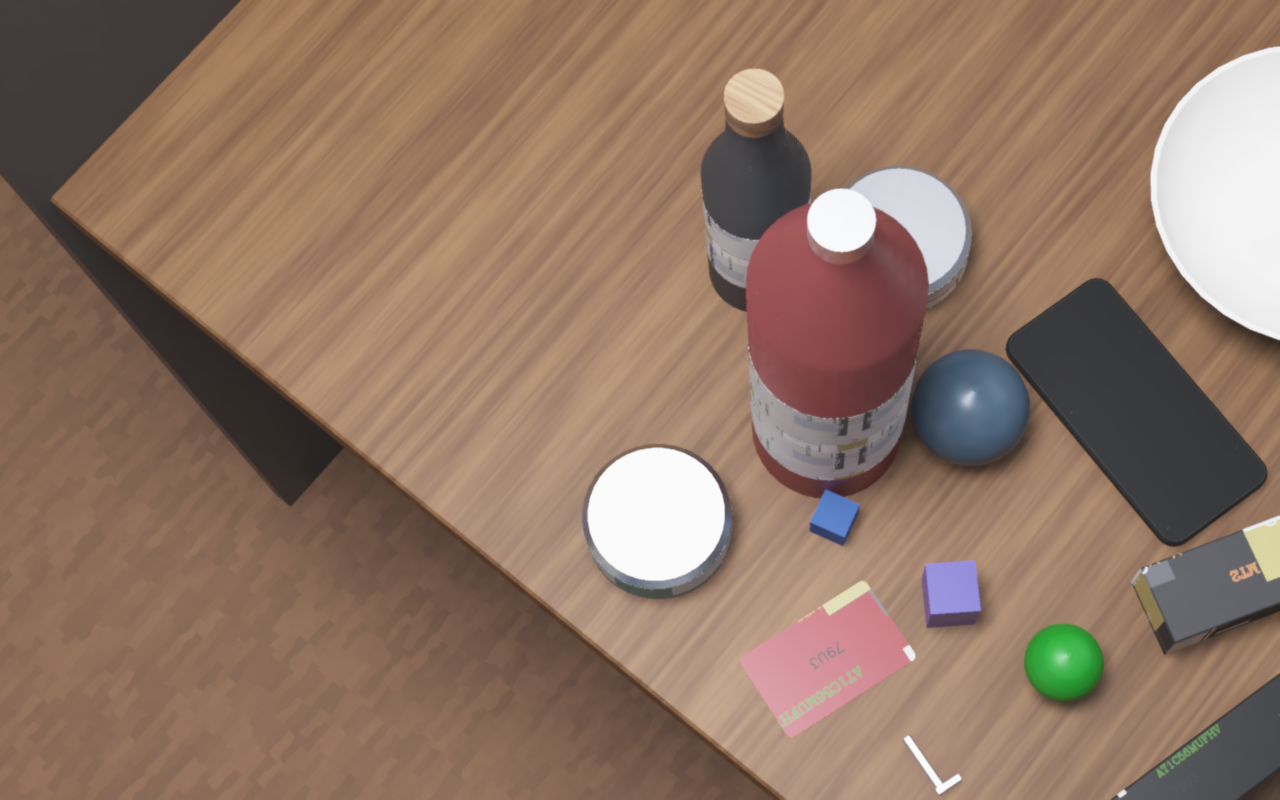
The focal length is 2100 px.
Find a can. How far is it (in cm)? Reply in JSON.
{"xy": [657, 521], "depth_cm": 118.3}
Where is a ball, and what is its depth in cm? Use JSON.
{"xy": [970, 407], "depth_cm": 116.1}
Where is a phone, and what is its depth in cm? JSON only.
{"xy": [1136, 412], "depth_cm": 121.3}
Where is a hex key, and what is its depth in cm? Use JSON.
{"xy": [929, 770], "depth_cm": 116.1}
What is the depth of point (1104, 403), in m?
1.216
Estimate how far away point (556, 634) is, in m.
1.926
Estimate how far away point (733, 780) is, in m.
1.875
